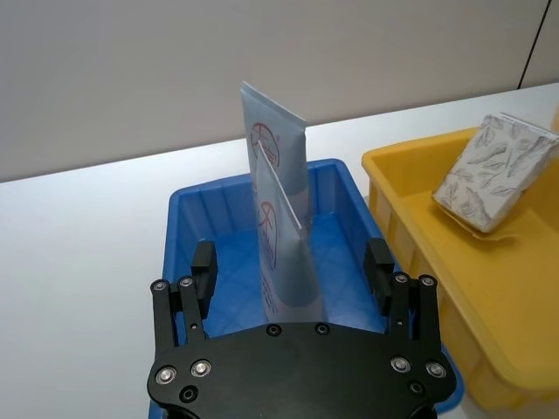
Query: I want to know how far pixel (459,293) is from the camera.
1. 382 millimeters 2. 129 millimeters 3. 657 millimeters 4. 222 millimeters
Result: 4
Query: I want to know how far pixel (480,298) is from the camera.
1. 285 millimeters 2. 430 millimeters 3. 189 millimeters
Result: 1
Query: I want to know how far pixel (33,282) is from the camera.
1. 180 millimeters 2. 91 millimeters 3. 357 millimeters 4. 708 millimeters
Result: 3
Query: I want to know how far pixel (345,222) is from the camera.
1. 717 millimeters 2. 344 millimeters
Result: 2
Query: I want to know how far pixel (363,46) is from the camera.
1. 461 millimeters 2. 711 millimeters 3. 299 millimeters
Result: 1
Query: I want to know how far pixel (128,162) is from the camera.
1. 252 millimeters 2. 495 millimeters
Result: 2
